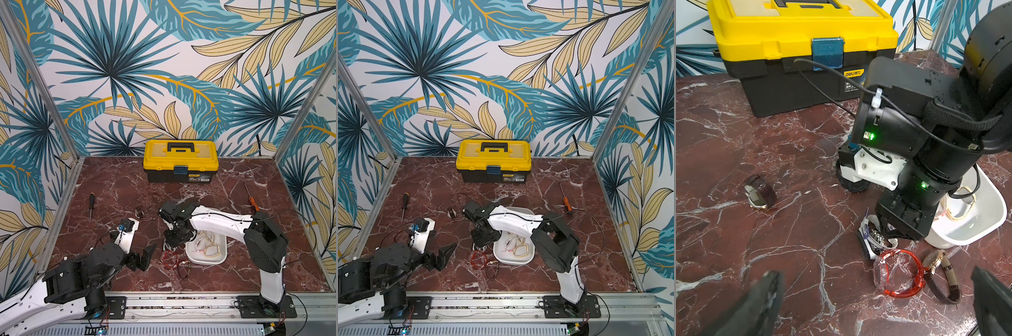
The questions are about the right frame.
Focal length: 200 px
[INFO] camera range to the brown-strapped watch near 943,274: 301 millimeters.
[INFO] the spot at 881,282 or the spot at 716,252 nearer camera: The spot at 881,282.
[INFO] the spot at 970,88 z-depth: 153 millimeters.
